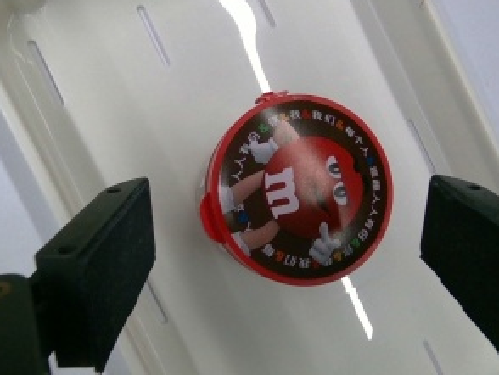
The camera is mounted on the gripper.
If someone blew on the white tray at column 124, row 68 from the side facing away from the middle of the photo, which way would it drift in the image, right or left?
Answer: right
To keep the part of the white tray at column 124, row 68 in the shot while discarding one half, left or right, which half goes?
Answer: right
